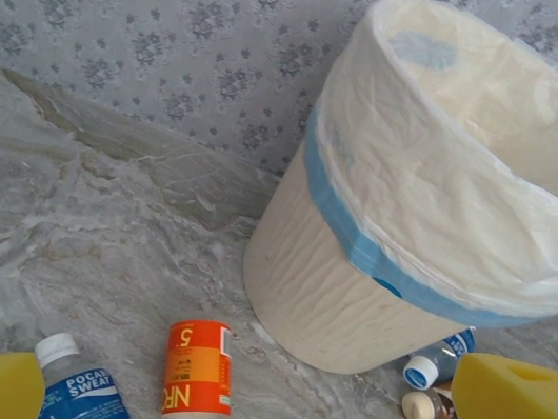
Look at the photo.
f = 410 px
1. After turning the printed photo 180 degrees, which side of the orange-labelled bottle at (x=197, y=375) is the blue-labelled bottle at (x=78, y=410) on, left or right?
Right.
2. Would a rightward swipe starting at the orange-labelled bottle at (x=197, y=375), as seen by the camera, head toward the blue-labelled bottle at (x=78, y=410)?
No.
